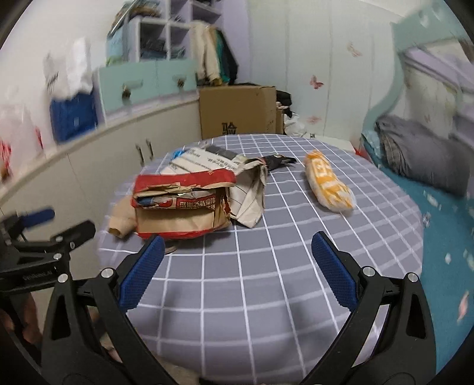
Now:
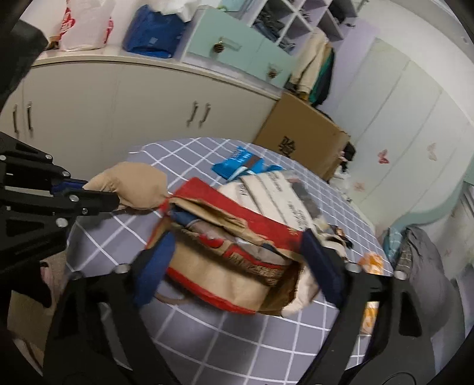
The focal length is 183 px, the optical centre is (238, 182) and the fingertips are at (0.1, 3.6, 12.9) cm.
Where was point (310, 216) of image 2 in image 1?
[227, 158]
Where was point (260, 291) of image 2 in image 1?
[210, 215]
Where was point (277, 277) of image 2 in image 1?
[213, 203]
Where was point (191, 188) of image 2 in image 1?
[140, 183]
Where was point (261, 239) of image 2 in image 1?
[191, 187]
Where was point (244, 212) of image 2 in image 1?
[177, 178]
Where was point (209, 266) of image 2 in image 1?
[175, 218]
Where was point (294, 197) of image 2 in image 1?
[210, 154]
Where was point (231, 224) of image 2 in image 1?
[171, 188]
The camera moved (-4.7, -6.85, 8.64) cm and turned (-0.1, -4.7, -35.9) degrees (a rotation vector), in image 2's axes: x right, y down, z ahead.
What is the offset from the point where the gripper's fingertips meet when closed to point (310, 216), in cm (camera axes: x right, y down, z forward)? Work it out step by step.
Same point in image 1: (227, 158)
Lens distortion: small
Corrected for the turn = (227, 158) rotated by (0.1, 4.7, 35.9) degrees = (257, 160)
Disparity in y = 160 - 216 = -56 px
Pixels from centre = 160 - 182 = -22 px
Depth = (focal length · move down - pixels from centre · move ahead) / disparity = (183 · (-6.85) - (-22) · 8.64) / (-56) = (-1253.55 - (-190.08)) / (-56) = -1063.47 / (-56) = 19.0 cm
Right of the camera ≈ 8.0 cm
Down from the camera ≈ 3.7 cm
Offset = (right, down, depth) - fingertips = (8.0, 3.7, 19.0) - (0.1, 3.6, 12.9) = (7.9, 0.1, 6.1) cm
Between the fingers? no
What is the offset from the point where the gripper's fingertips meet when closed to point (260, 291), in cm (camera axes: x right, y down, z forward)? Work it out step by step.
Same point in image 1: (210, 215)
Lens distortion: too large to triangulate
Depth by eye ≈ 11.1 cm
Right of the camera ≈ 1.6 cm
Down from the camera ≈ 7.6 cm
Offset = (right, down, depth) - fingertips = (1.6, 7.6, 11.1) - (0.1, 3.6, 12.9) = (1.5, 4.0, -1.8) cm
Between the fingers? no
